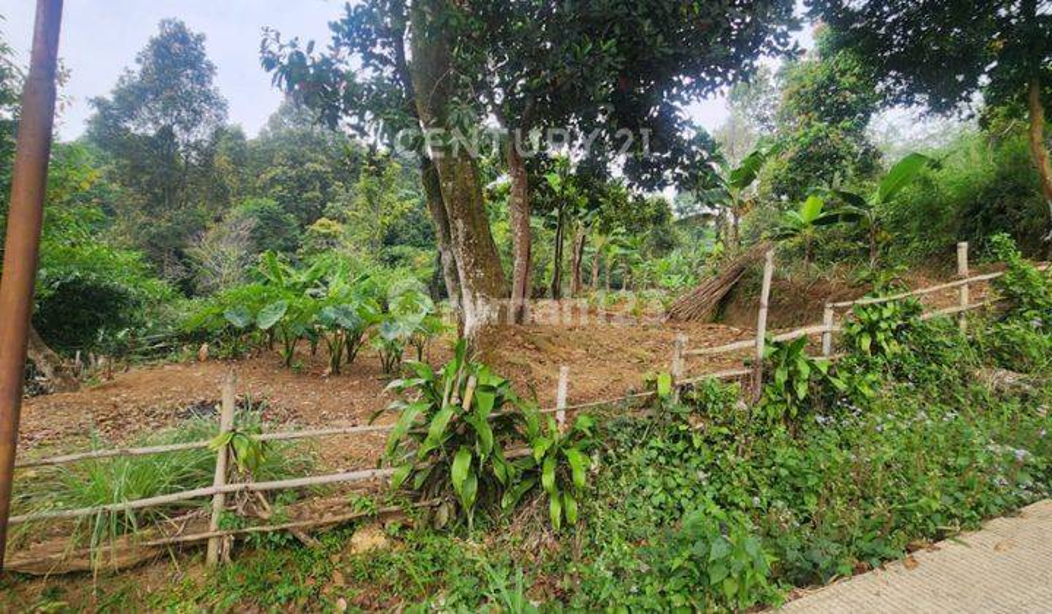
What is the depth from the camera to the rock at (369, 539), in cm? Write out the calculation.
Edge pixels: (349, 549), (390, 541)
True size across the view ≈ 23.0 cm
Apparent size = √((390 - 349)² + (549 - 541)²) = 42 px
Focal length ≈ 480 px
Depth = focal length · true size / apparent size = 480 · 23.0 / 42 = 262.9 cm
